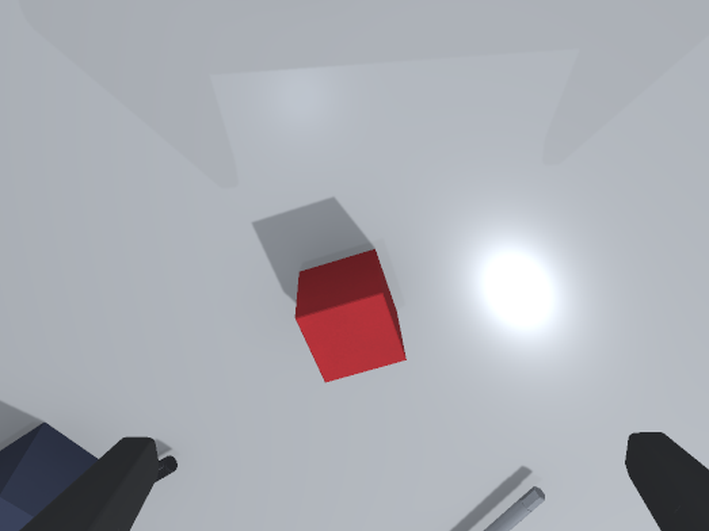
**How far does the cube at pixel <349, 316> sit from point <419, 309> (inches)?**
approx. 1.9 in

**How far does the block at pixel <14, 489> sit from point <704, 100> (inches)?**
approx. 11.9 in

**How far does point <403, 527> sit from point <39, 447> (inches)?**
approx. 7.4 in

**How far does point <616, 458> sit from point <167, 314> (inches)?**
approx. 9.2 in

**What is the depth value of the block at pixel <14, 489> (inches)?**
approx. 8.6 in

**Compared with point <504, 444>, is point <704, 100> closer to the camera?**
yep

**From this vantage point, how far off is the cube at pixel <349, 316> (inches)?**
approx. 7.3 in

